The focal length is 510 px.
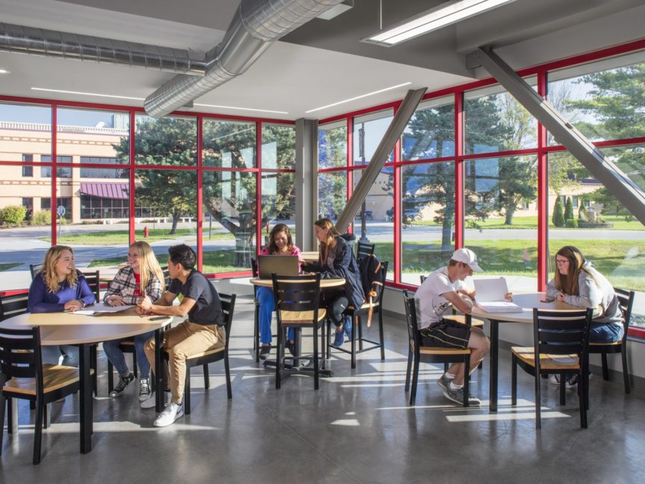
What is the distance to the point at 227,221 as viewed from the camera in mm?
9492

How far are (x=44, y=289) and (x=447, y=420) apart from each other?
356 centimetres

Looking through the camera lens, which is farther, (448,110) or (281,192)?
(281,192)

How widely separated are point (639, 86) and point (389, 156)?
3.74 m

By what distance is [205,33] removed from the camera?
16.3 feet

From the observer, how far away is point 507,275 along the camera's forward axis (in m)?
6.57

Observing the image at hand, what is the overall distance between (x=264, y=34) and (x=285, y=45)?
4.20ft

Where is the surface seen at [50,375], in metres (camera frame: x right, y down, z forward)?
(-1.96, 0.96, 3.68)

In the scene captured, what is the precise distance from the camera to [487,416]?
4.18m

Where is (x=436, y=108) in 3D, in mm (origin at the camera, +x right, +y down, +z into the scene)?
(1669, -1966, 7520)

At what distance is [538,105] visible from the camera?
18.4ft

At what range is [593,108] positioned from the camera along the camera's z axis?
218 inches

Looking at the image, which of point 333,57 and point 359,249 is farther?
point 359,249

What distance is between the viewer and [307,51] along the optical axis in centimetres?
548

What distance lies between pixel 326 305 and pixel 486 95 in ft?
11.7

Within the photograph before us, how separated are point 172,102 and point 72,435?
14.0ft

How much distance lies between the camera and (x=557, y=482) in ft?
10.4

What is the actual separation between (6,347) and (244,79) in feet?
14.5

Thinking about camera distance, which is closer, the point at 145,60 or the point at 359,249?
the point at 145,60

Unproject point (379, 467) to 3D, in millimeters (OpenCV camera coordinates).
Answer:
(372, 1477, 3350)

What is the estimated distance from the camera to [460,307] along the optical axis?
13.8 ft

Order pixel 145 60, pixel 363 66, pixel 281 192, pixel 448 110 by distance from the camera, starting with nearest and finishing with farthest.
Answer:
pixel 145 60
pixel 363 66
pixel 448 110
pixel 281 192

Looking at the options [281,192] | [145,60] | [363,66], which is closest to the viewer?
[145,60]
